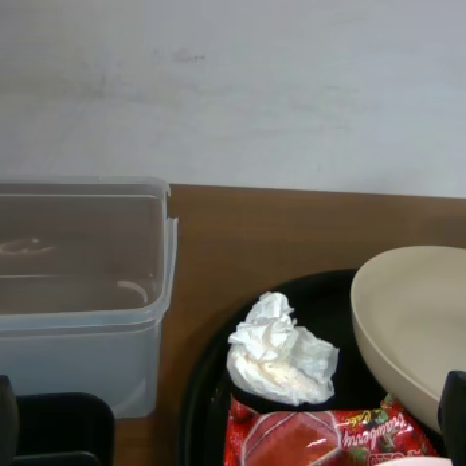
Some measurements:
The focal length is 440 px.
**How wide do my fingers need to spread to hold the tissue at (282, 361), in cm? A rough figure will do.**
8 centimetres.

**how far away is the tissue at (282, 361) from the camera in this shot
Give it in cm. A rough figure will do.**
30 centimetres.

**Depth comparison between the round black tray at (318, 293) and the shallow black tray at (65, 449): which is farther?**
The round black tray.

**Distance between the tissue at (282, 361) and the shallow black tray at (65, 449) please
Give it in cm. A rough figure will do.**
15 centimetres.

